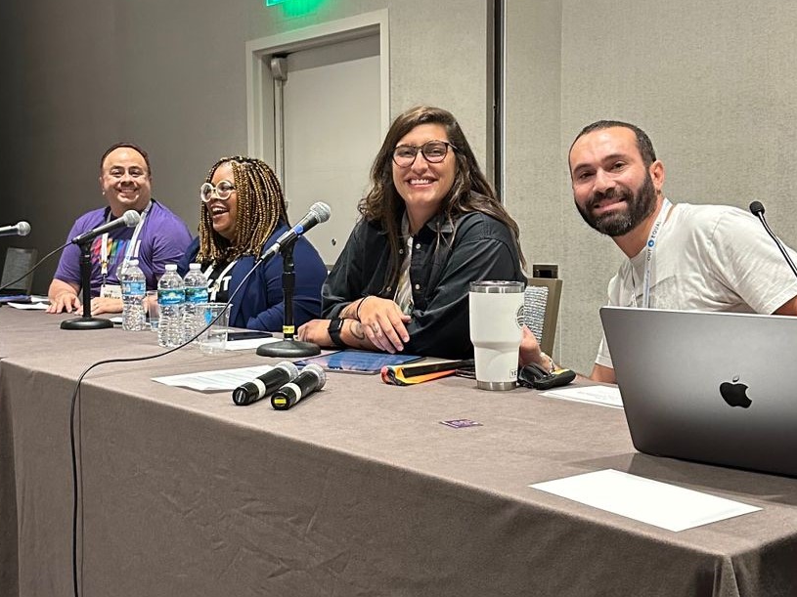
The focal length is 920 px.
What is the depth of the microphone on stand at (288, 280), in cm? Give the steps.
Edge pixels: (316, 202), (305, 358)
Physical size parallel to the image plane ~ 31.8 cm
Size in pixels = sqrt((316 - 305)**2 + (358 - 202)**2) = 156 px
Distance = focal length * physical size / size in pixels = 920 * 31.8 / 156 = 187.5 cm
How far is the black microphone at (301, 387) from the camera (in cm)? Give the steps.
Edge pixels: (273, 408), (324, 369)
Physical size parallel to the image plane ~ 9.6 cm
Size in pixels = sqrt((324 - 273)**2 + (408 - 369)**2) = 64 px
Distance = focal length * physical size / size in pixels = 920 * 9.6 / 64 = 138.0 cm
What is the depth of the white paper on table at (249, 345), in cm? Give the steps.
Edge pixels: (225, 345), (279, 340)
Physical size parallel to the image plane ~ 12.2 cm
Size in pixels = sqrt((279 - 225)**2 + (345 - 340)**2) = 54 px
Distance = focal length * physical size / size in pixels = 920 * 12.2 / 54 = 207.9 cm
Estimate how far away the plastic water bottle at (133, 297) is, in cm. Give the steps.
Edge pixels: (129, 255), (136, 331)
Physical size parallel to the image plane ~ 20.4 cm
Size in pixels = sqrt((136 - 129)**2 + (331 - 255)**2) = 76 px
Distance = focal length * physical size / size in pixels = 920 * 20.4 / 76 = 246.9 cm
